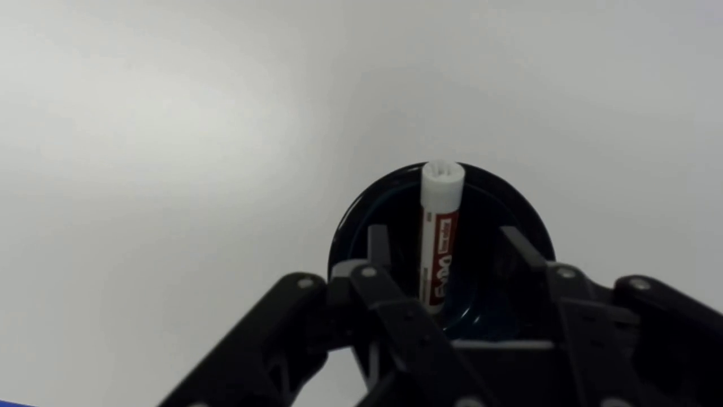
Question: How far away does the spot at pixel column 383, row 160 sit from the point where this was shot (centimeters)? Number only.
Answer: 28.7

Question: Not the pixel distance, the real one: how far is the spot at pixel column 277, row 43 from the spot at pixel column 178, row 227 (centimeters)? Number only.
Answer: 14.7

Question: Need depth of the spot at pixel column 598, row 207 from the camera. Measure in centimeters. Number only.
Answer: 28.5

